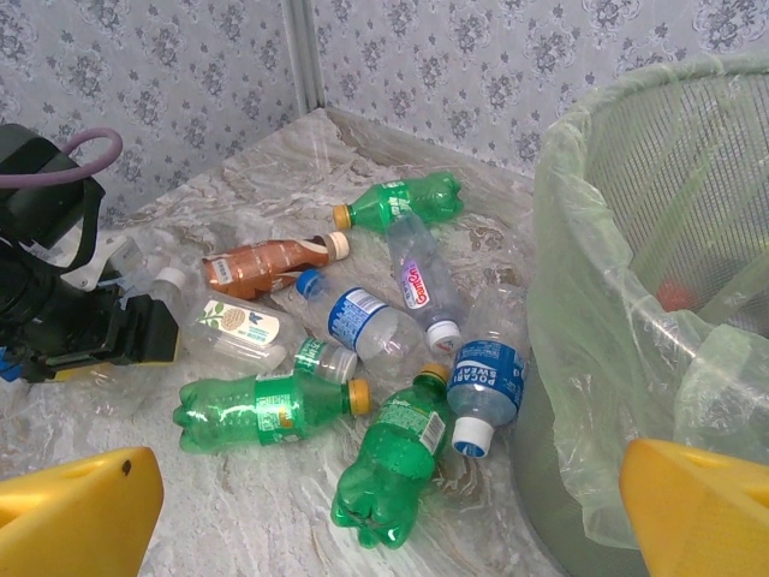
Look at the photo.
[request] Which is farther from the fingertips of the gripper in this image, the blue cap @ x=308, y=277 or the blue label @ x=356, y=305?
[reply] the blue cap
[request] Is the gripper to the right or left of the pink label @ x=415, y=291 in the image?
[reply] left
